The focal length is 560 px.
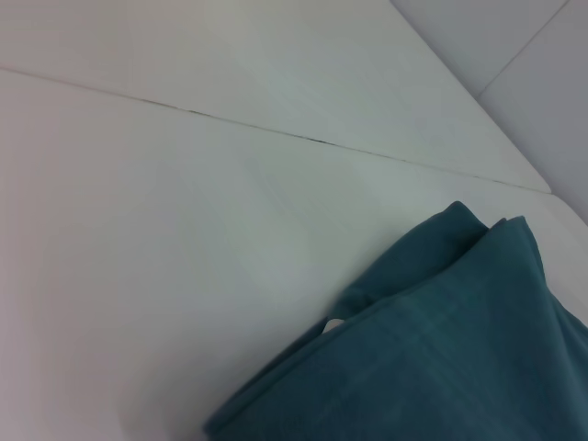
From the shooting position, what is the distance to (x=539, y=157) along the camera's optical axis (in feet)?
2.497

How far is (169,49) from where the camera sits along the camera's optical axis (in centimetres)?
38.3

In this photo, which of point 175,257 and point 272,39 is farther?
point 272,39

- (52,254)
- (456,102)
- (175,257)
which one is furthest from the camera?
(456,102)

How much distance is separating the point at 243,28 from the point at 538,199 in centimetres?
40.0

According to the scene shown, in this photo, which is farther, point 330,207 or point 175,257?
point 330,207

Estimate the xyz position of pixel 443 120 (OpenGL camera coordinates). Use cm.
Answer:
(18.1, 12.1, -65.6)

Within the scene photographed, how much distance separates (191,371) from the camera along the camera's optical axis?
0.215 m

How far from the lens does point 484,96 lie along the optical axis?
32.40 inches

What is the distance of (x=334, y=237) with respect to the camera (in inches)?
13.47

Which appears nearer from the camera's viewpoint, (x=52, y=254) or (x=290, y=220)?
(x=52, y=254)

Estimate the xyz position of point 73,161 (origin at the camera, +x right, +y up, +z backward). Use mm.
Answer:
(-97, 29, -256)

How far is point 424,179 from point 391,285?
0.211 m

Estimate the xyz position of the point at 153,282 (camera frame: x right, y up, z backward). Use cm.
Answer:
(-5.6, -2.4, -23.5)

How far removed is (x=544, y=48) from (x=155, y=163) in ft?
2.170

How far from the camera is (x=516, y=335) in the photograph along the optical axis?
0.265 metres

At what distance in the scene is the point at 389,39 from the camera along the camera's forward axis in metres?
0.771

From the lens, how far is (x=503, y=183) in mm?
627

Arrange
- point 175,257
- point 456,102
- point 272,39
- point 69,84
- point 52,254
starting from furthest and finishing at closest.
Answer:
point 456,102, point 272,39, point 69,84, point 175,257, point 52,254

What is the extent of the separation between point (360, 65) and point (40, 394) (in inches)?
20.34

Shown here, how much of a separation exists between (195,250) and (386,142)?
0.933 feet

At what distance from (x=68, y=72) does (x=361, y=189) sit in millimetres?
209

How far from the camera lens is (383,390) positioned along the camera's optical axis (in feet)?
0.702
